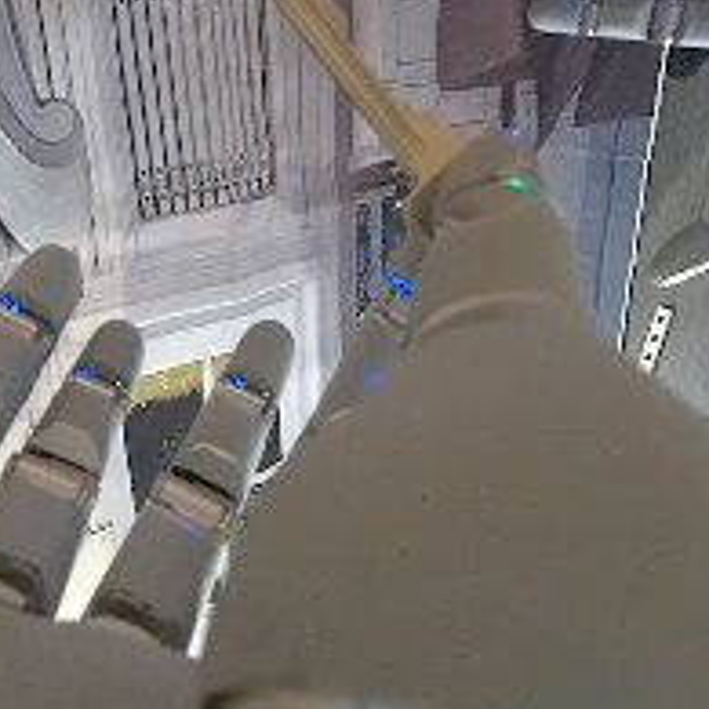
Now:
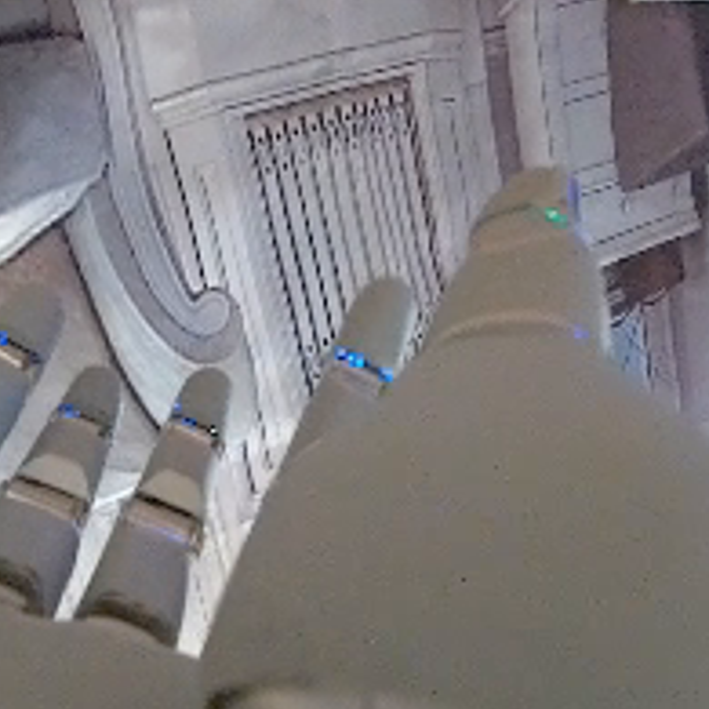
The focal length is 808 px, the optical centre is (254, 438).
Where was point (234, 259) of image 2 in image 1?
[81, 76]
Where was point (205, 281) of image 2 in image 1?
[52, 91]
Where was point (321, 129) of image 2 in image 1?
out of view
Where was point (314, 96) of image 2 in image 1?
out of view
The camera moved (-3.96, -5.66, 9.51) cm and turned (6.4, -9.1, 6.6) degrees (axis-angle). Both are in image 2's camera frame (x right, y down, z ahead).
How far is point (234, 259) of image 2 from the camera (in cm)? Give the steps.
Same point in image 1: (81, 76)
Lens distortion: small, but non-square pixels can throw off triangulation
Depth: about 53.8 cm
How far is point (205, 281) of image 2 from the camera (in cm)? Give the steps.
Same point in image 1: (52, 91)
Lens distortion: small, but non-square pixels can throw off triangulation
Depth: about 53.0 cm
